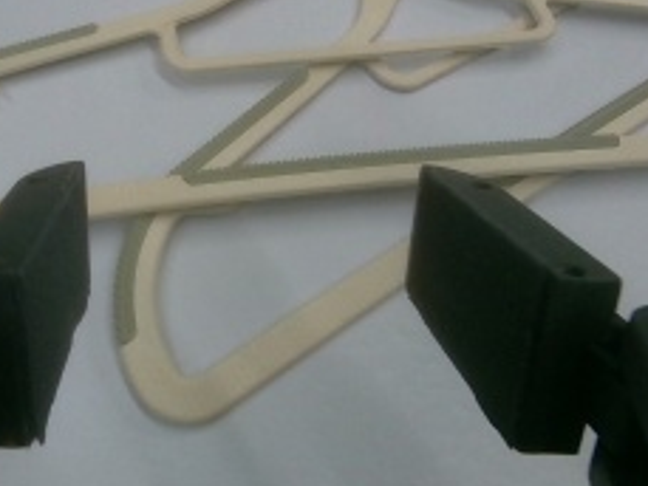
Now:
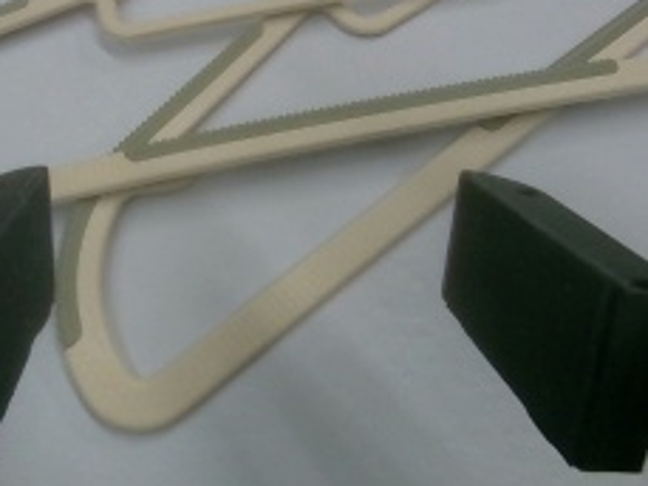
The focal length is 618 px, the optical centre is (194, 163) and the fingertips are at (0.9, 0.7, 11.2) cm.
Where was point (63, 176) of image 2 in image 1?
[124, 190]
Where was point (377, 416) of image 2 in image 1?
[390, 429]
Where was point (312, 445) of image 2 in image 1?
[333, 448]
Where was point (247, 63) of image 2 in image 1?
[292, 105]
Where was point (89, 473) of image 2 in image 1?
[136, 457]
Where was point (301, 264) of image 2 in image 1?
[330, 290]
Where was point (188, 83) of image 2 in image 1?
[238, 118]
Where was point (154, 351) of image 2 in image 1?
[199, 354]
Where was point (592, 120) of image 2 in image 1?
[596, 187]
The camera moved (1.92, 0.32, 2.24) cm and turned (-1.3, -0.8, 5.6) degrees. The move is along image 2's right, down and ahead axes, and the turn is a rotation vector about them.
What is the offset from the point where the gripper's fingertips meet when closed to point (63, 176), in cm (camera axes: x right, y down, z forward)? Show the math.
Match in image 1: (124, 190)
Lens distortion: small
Corrected for the turn = (124, 190) rotated by (1.3, 0.8, -5.6) degrees = (135, 182)
Disparity in x = 135 − 63 = 72 px
Pixels from centre = 135 − 194 = -59 px
Depth = (focal length × move right − pixels from centre × move ahead) / disparity = (618 × 1.92 − (-59) × 2.24) / 72 = (1186.56 − (-132.16)) / 72 = 1318.72 / 72 = 18.3 cm
Right of the camera = (x − centre x) × depth / focal length = (63 − 194) × 18.3 / 618 = -3.9 cm
Down from the camera = (y − centre y) × depth / focal length = (176 − 163) × 18.3 / 618 = 0.4 cm
Offset = (right, down, depth) − fingertips = (-3.9, 0.4, 18.3) − (0.9, 0.7, 11.2) = (-4.8, -0.3, 7.1) cm
Would closing now pinch that exact spot? no
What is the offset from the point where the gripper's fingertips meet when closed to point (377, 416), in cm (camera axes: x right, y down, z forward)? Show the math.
Match in image 1: (390, 429)
Lens distortion: small
Corrected for the turn = (390, 429) rotated by (1.3, 0.8, -5.6) degrees = (422, 393)
Disparity in x = 422 − 377 = 45 px
Pixels from centre = 422 − 194 = 228 px
Depth = (focal length × move right − pixels from centre × move ahead) / disparity = (618 × 1.92 − 228 × 2.24) / 45 = (1186.56 − 510.72) / 45 = 675.84 / 45 = 15.0 cm
Right of the camera = (x − centre x) × depth / focal length = (377 − 194) × 15.0 / 618 = 4.4 cm
Down from the camera = (y − centre y) × depth / focal length = (416 − 163) × 15.0 / 618 = 6.1 cm
Offset = (right, down, depth) − fingertips = (4.4, 6.1, 15.0) − (0.9, 0.7, 11.2) = (3.5, 5.4, 3.8) cm
Would closing now pinch that exact spot? no
